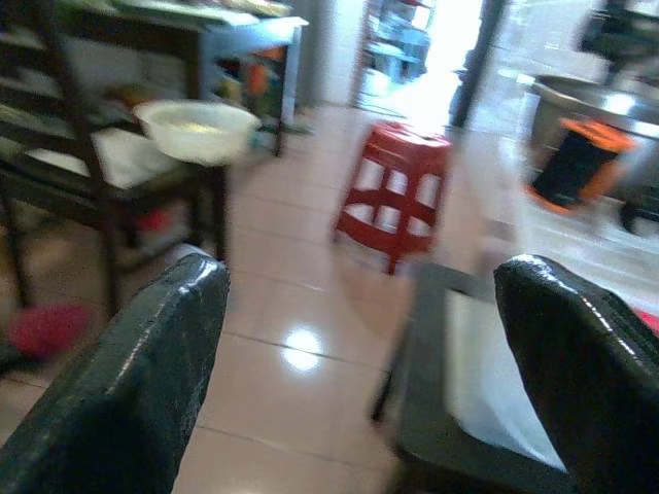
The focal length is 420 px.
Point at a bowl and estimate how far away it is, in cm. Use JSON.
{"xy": [202, 133], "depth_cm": 93.7}
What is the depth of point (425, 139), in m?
1.37
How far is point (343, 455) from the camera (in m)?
0.88
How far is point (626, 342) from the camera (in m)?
0.06
